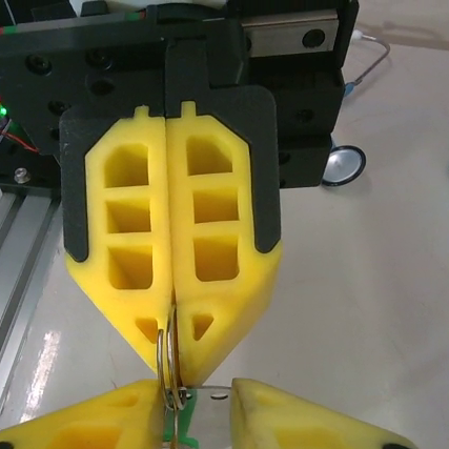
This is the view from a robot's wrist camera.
<question>How far forward until the jaws are level with the cut-out at x=127, y=162?
(a) 0.3 cm
(b) 0.7 cm
(c) 2.9 cm
(d) 1.4 cm</question>
<answer>(c)</answer>
<question>Robot, how far up or down in your own frame do you need to shift to line up with the cut-out at x=127, y=162?
(a) 4.7 cm up
(b) 4.7 cm down</question>
<answer>(a)</answer>
<question>State whether the cut-out at x=127, y=162 appears left or right of the gripper.
(a) right
(b) left</question>
<answer>(b)</answer>
